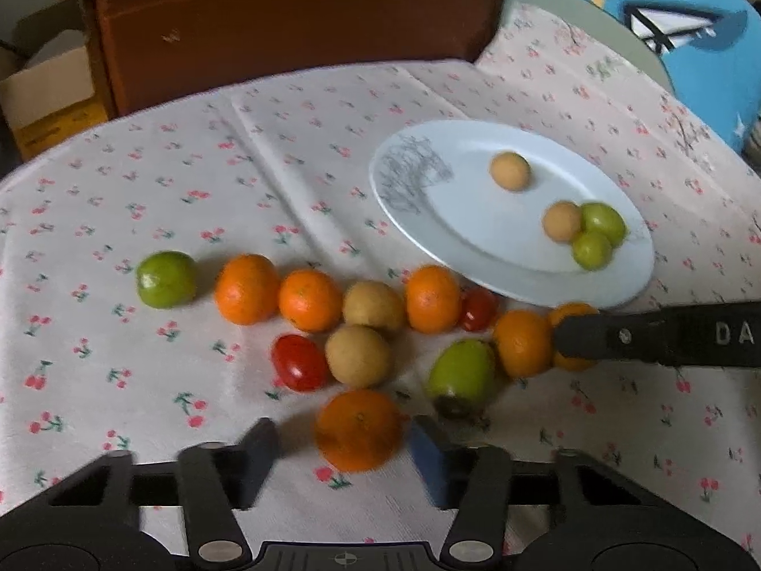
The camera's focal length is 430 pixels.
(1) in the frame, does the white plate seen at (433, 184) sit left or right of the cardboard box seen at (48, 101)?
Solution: right
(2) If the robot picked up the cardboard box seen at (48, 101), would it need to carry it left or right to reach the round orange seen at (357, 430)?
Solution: right
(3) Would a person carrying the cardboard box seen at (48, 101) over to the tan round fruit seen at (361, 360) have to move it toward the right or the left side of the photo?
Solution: right
